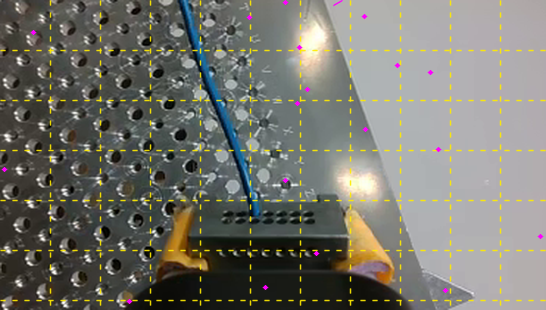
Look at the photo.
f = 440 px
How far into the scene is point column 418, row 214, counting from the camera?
0.293 m
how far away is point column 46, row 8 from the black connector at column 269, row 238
0.232 m
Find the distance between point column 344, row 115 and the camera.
0.276 m
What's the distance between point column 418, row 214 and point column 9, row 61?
0.267 m
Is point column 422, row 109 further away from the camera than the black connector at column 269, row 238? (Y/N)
Y
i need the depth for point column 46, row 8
0.260 m
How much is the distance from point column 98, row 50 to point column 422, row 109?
0.209 m
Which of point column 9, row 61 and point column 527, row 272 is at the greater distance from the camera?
point column 527, row 272
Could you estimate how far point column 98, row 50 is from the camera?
0.261 m
